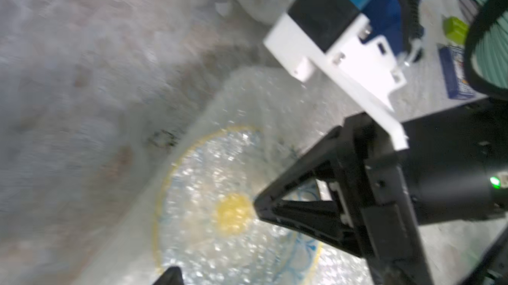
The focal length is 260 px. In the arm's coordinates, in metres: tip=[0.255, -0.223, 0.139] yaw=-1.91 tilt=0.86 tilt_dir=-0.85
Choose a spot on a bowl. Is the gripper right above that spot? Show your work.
Bowl: pixel (223, 244)
Going straight down, the gripper lands at: (217, 239)
Offset right in the picture ≈ 0.004 m
Offset up in the picture ≈ -0.003 m
Picture right, in the arm's axes = (cos(yaw), sin(yaw)) = (cos(-1.91), sin(-1.91)) = (-0.333, -0.943)
Picture up, in the arm's axes = (-sin(yaw), cos(yaw)) = (0.943, -0.333)
Move = offset right · picture right + offset up · picture up = 0.004 · (-0.333, -0.943) + (-0.003) · (0.943, -0.333) = (-0.004, -0.003) m
Goal = tip + move = (0.255, -0.223) + (-0.004, -0.003) = (0.251, -0.226) m
Length of the move = √((-0.004)² + (-0.003)²) = 0.005 m
Lined up (within 0.02 m)? 0.005 < 0.02, so yes
